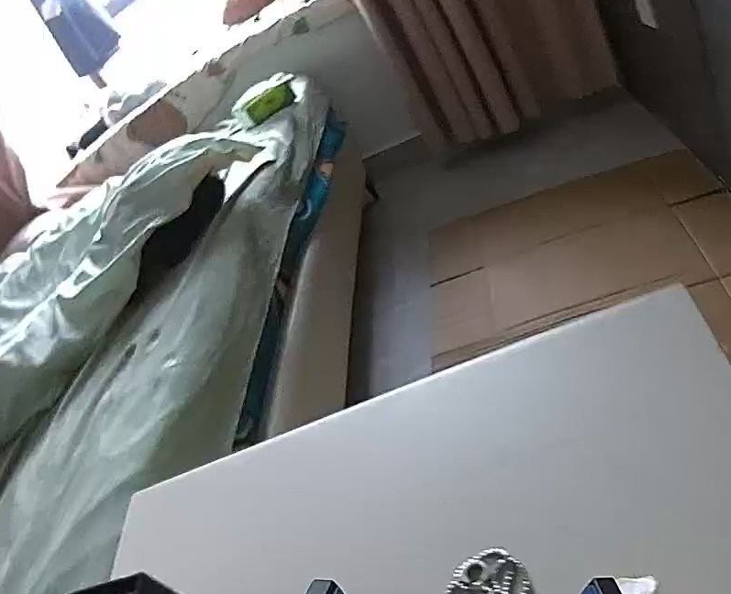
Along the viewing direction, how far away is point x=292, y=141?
About 1192 mm from the camera.

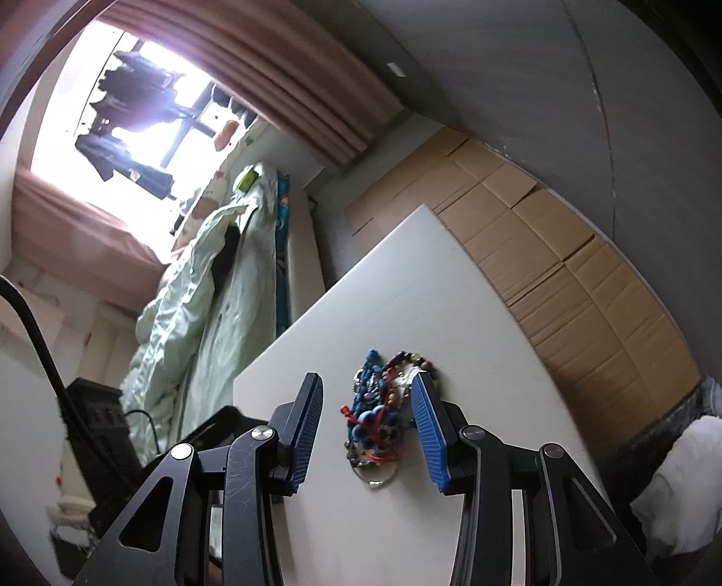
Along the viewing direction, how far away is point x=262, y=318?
About 648 mm from the camera.

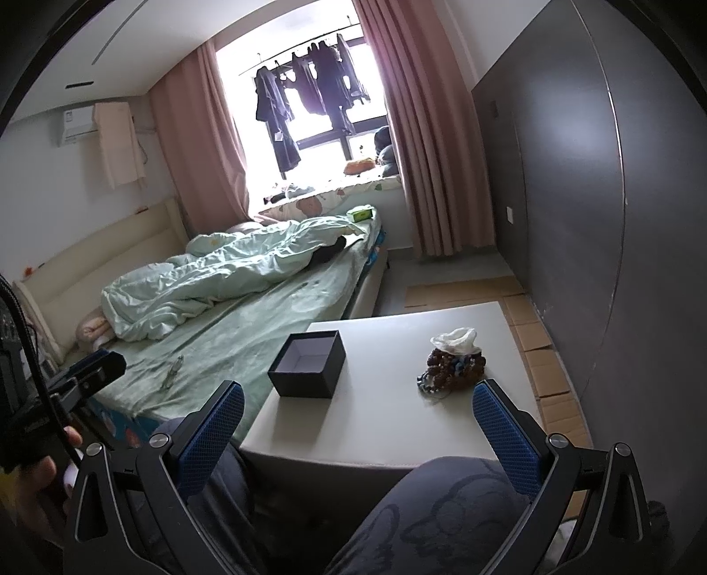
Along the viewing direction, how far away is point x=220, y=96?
About 1542 mm from the camera.

